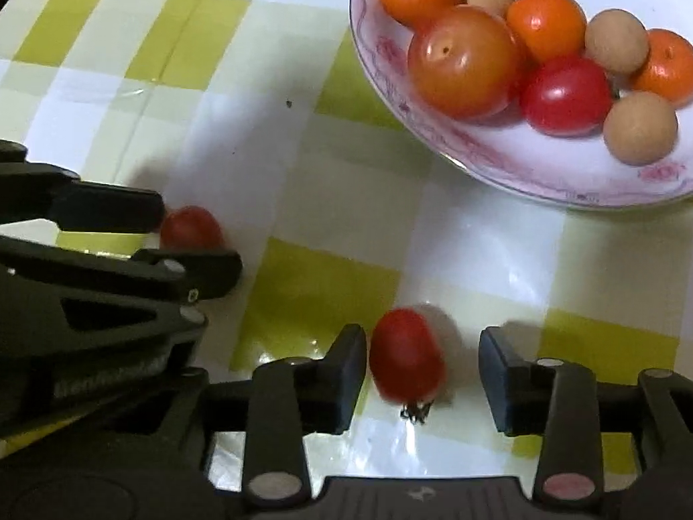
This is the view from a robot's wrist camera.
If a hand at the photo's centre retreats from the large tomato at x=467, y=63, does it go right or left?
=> left
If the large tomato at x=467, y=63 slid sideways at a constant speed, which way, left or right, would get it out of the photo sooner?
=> right
